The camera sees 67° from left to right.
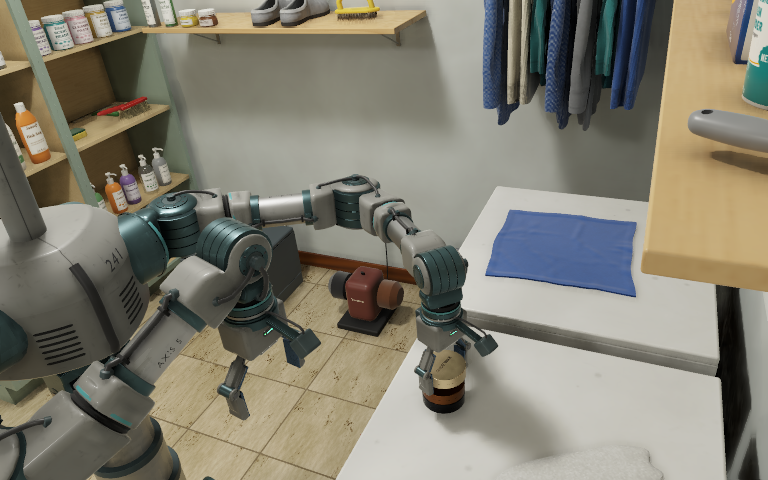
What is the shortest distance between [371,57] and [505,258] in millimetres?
1237

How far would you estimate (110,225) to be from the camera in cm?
96.3

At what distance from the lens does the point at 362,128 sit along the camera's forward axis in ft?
8.17

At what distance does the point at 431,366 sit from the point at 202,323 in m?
0.44

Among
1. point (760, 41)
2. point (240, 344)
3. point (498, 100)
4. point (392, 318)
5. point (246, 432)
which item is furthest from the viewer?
point (392, 318)

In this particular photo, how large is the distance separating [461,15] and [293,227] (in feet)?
4.46

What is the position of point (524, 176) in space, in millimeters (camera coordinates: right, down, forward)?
(554, -251, 2295)

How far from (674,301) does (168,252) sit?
1.01 meters

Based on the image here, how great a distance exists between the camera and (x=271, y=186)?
9.426 ft

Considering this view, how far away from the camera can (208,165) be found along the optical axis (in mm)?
2978

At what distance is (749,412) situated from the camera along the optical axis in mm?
1100

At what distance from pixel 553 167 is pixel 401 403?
1.46 meters

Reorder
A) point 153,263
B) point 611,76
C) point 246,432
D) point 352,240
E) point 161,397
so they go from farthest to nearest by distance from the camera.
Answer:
point 352,240 > point 161,397 > point 246,432 > point 611,76 > point 153,263

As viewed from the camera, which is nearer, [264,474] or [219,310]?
[219,310]

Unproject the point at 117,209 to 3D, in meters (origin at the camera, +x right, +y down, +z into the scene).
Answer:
(-1.207, -0.138, 2.636)

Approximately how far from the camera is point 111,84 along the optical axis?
2875 mm

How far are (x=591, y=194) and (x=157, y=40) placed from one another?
6.723 ft

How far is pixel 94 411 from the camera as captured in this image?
1.861ft

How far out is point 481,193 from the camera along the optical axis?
241.2cm

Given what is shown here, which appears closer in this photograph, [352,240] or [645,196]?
[645,196]

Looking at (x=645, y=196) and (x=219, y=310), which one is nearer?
(x=219, y=310)

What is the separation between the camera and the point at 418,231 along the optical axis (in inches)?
37.80

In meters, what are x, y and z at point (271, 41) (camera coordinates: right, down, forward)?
(-0.475, -0.838, 2.455)
